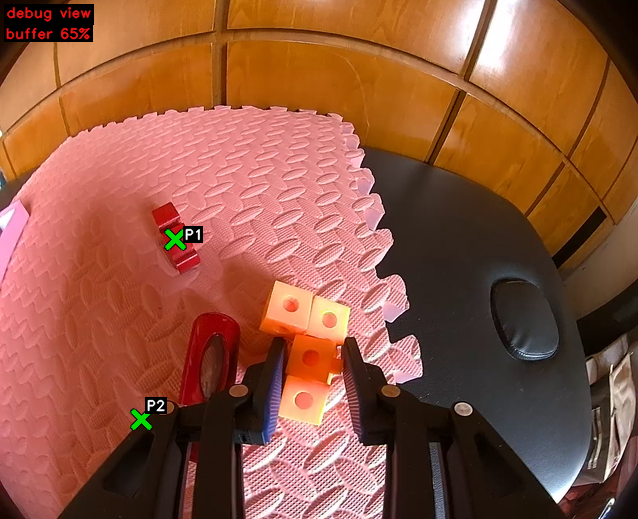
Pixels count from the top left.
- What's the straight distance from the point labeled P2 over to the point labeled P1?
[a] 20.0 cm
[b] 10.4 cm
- [b]
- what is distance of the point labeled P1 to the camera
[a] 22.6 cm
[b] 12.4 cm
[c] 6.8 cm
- [b]
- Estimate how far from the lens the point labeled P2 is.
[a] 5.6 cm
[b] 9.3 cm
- [b]
